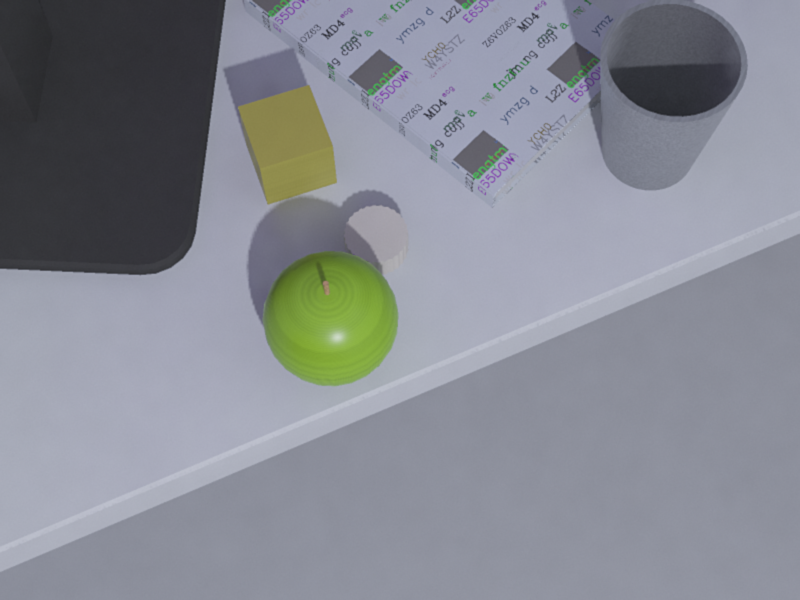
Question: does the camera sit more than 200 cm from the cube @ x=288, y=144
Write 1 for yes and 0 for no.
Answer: 0

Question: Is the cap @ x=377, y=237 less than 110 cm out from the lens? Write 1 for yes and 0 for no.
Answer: 1

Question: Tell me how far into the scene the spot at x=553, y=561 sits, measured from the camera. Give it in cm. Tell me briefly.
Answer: Approximately 133.3 cm.

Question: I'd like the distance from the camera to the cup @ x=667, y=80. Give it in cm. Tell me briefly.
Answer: About 73.3 cm.

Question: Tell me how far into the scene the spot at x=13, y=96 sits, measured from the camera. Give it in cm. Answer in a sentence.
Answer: Its depth is about 72.9 cm.

